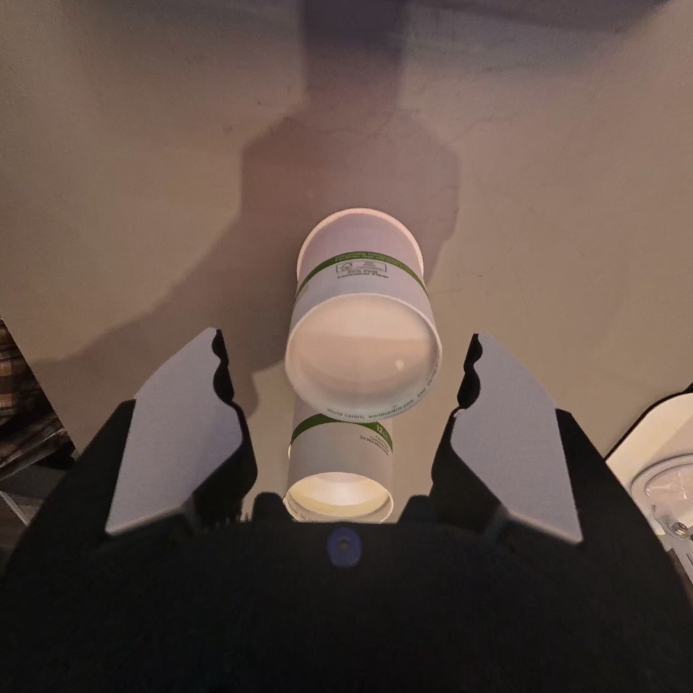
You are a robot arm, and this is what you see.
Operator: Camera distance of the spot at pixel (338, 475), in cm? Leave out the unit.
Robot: 15.8
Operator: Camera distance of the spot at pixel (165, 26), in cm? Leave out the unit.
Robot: 14.4
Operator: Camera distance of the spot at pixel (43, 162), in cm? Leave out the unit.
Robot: 17.6
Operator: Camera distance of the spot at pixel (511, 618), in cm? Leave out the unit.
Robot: 4.2
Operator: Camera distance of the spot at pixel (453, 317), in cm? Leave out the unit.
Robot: 22.4
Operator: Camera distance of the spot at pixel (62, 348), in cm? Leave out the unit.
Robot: 24.8
